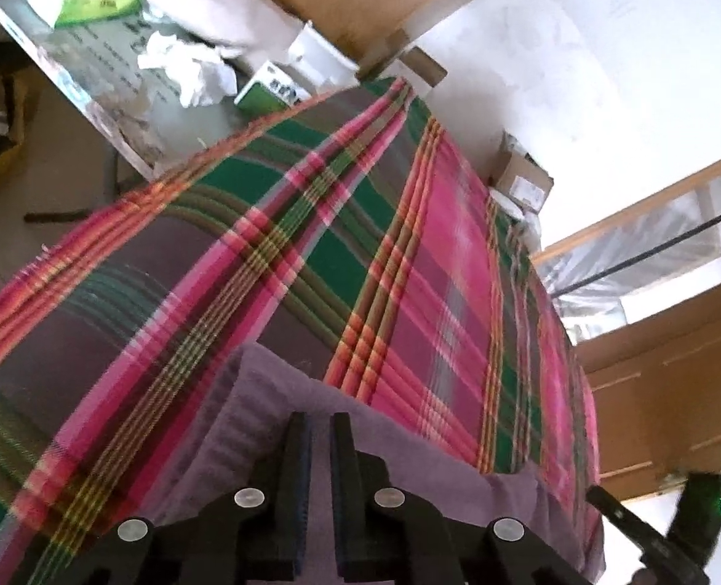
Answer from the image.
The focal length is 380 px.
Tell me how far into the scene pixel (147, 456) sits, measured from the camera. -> 10 centimetres
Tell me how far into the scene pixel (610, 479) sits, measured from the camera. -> 120 centimetres
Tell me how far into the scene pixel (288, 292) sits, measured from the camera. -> 17 centimetres
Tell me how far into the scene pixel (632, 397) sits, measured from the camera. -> 143 centimetres
